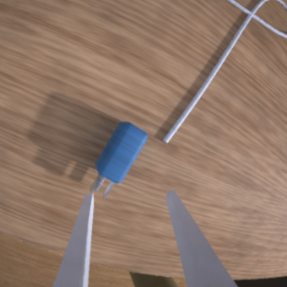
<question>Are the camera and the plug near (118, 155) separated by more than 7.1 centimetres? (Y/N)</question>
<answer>Y</answer>
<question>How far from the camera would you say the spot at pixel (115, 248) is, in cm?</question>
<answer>20.7 centimetres</answer>
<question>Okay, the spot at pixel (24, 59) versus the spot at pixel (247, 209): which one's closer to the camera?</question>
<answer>the spot at pixel (24, 59)</answer>
